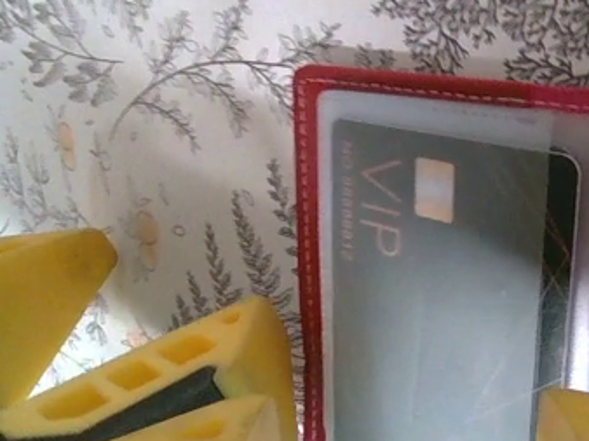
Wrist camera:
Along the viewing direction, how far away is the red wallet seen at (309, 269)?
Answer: 16.6 centimeters
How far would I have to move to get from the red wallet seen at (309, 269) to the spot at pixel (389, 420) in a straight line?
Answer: 3.9 centimeters
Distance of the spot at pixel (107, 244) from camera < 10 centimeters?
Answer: no
